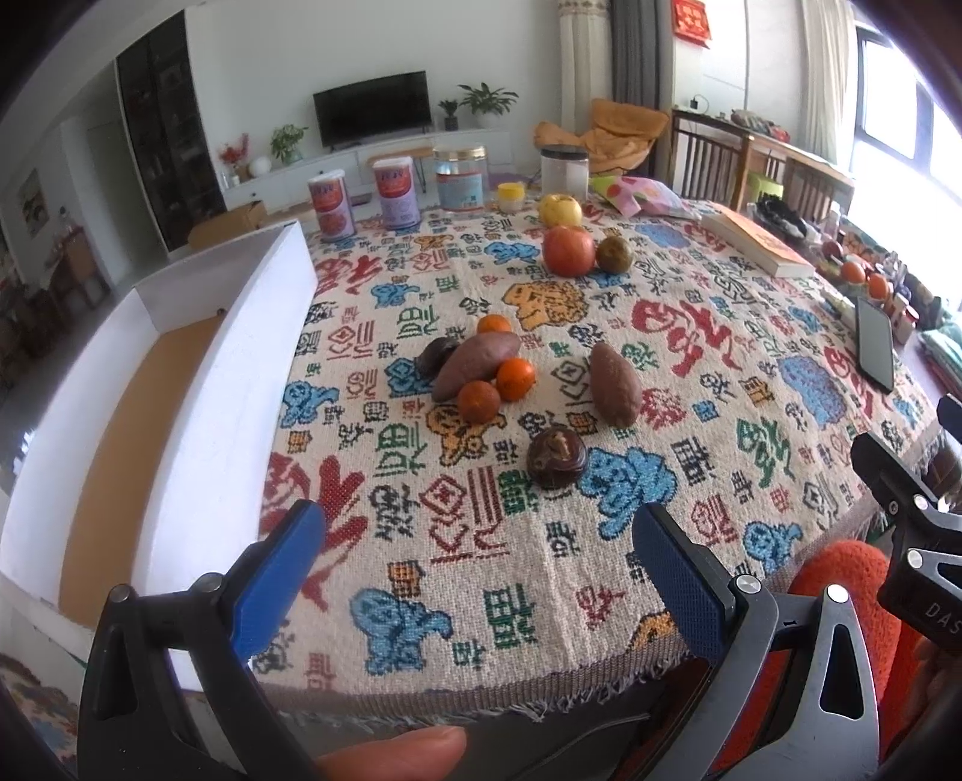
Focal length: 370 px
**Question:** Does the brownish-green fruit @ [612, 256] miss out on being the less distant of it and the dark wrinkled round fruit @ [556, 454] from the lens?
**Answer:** yes

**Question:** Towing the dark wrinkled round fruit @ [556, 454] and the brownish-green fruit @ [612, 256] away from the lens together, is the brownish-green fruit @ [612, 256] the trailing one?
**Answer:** no

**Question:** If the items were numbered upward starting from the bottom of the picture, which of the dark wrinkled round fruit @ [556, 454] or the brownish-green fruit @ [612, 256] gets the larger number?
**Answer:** the brownish-green fruit

